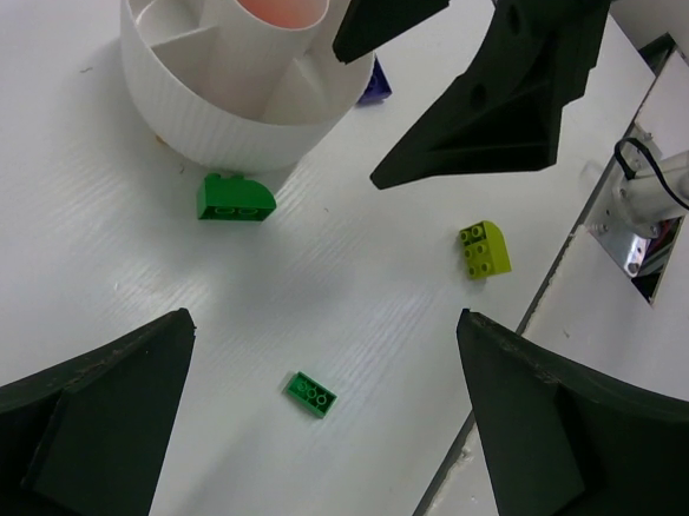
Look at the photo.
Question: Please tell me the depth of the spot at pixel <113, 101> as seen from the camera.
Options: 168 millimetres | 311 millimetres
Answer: 311 millimetres

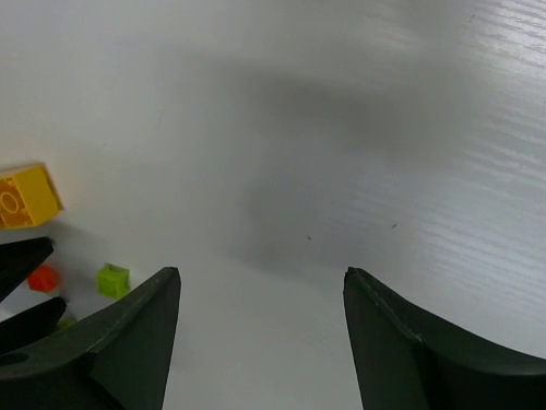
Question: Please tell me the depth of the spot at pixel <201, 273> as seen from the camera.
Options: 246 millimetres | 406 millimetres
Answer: 246 millimetres

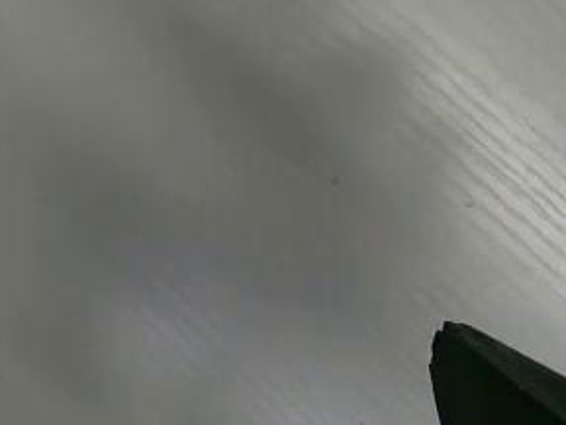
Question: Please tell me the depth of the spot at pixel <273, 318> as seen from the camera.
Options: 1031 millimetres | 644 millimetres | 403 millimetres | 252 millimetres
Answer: 252 millimetres

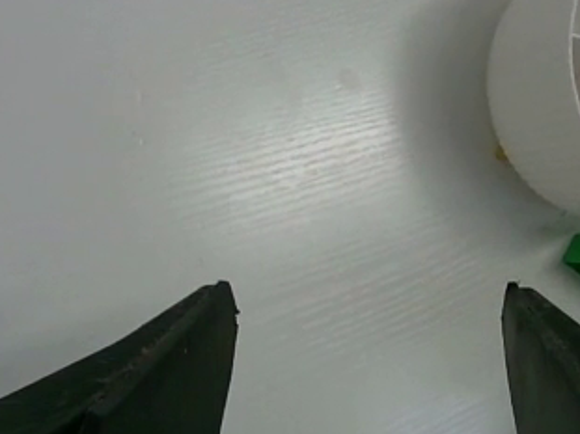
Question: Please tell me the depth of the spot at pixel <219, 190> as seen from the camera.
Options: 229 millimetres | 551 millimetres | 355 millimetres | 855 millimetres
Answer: 355 millimetres

